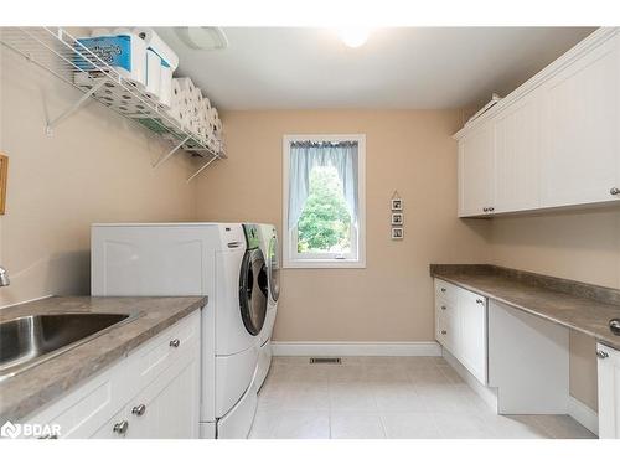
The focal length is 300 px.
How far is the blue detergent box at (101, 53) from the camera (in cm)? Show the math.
Opposite edges: (75, 50), (131, 53)
Actual span ~ 25.2 cm
Span in the image = sqrt((131 - 75)**2 + (53 - 50)**2) = 56 px
Depth = focal length * actual span / span in the image = 300 * 25.2 / 56 = 135.0 cm
